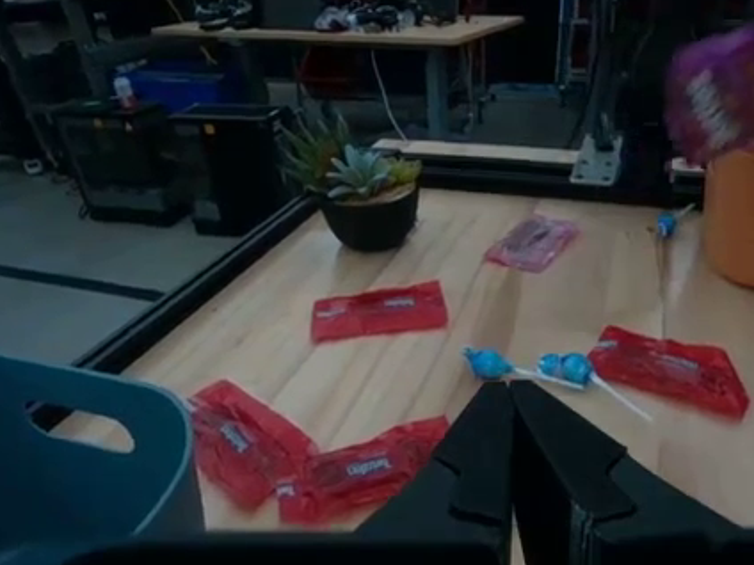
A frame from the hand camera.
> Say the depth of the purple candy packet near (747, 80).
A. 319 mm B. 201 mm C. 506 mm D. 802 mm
A
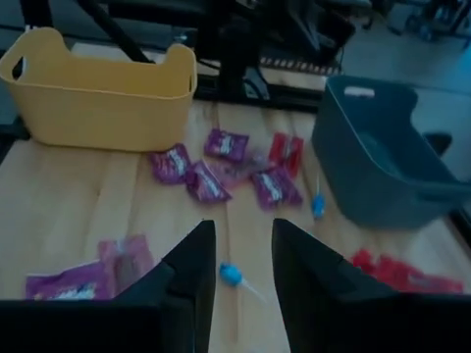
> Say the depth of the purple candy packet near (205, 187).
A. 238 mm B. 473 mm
B
